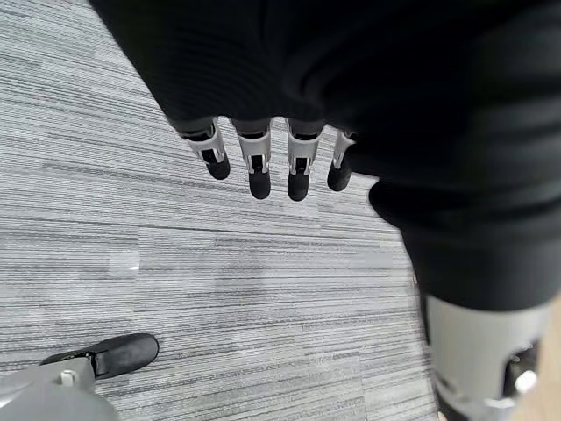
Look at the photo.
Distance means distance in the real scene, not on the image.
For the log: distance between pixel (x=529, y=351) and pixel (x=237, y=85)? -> approx 96 mm
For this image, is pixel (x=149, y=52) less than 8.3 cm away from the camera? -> Yep.
